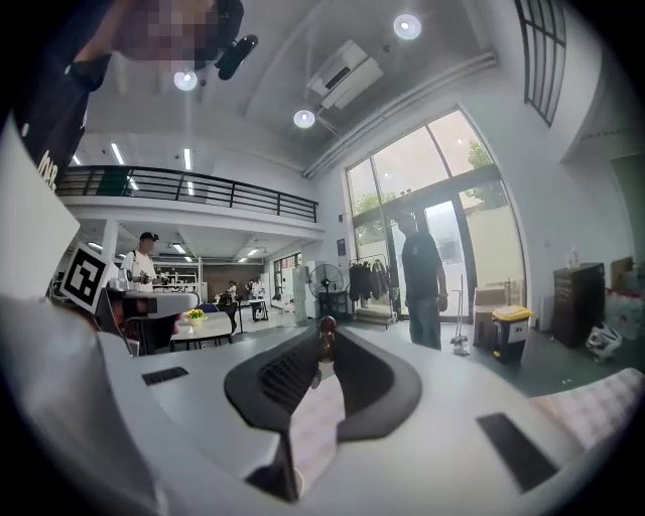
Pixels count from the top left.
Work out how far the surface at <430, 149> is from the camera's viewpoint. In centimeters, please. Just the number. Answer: 258.1
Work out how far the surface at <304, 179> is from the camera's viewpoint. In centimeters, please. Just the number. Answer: 506.6
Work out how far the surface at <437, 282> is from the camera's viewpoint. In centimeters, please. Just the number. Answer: 121.2
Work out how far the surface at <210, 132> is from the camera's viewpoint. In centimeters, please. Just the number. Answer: 299.9
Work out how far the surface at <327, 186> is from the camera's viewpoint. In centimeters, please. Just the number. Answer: 477.4
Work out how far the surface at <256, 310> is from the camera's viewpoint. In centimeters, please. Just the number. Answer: 534.7
